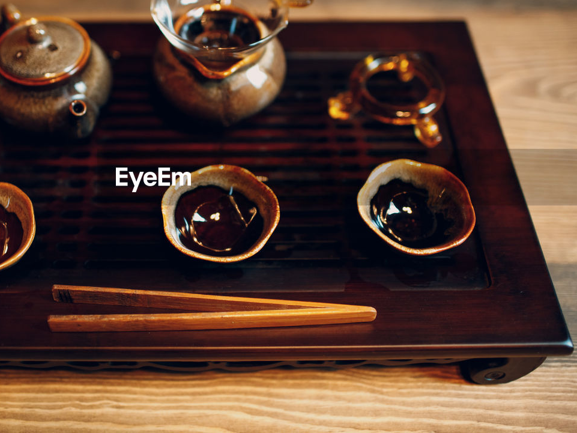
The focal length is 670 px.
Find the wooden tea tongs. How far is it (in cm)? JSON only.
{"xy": [204, 313], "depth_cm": 38.7}
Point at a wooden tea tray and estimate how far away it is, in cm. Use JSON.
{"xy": [298, 259], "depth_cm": 41.4}
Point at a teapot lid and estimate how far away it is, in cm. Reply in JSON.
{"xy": [39, 48], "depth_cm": 41.7}
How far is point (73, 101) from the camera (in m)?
0.427
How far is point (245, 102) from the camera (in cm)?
43.6
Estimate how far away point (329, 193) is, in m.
0.441
